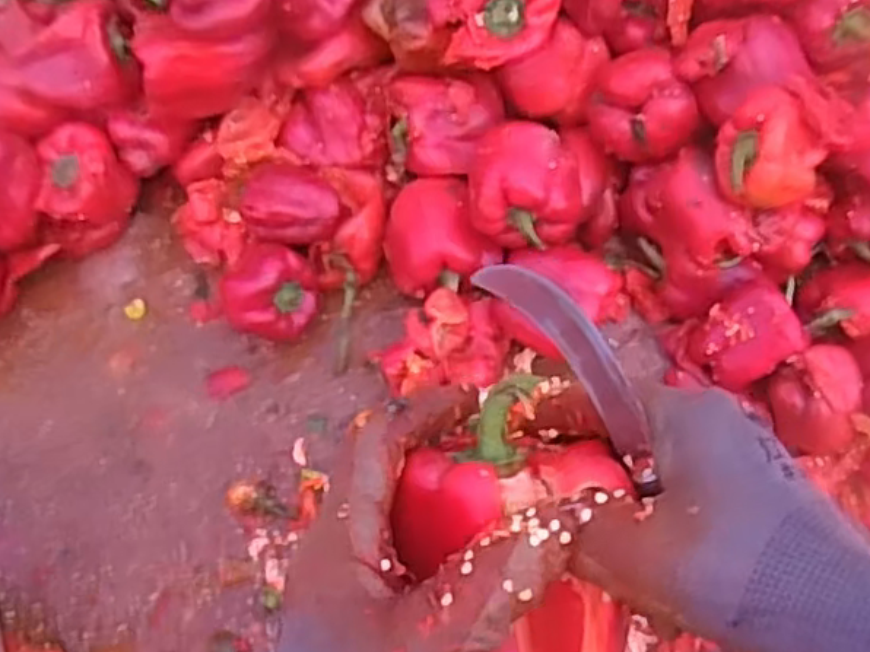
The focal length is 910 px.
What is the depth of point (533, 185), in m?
0.706
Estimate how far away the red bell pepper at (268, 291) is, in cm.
79.1
